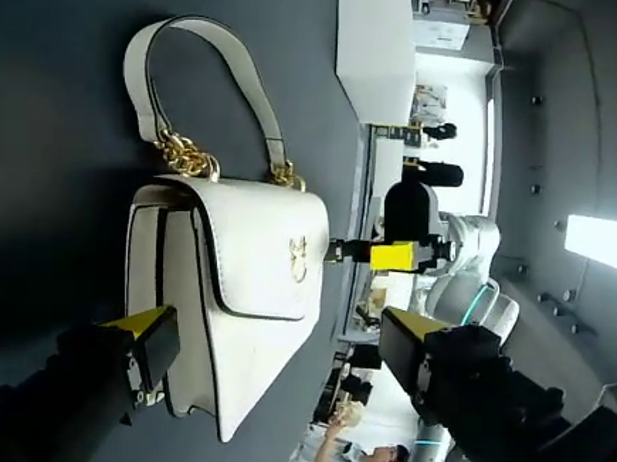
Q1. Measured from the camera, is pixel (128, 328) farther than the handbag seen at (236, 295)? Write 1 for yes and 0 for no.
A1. 0

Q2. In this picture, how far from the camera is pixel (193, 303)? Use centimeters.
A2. The camera is 12.1 cm from pixel (193, 303).

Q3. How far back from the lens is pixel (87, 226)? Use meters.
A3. The camera is 0.108 m from pixel (87, 226).

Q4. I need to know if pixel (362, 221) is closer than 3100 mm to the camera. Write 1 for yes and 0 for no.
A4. 1

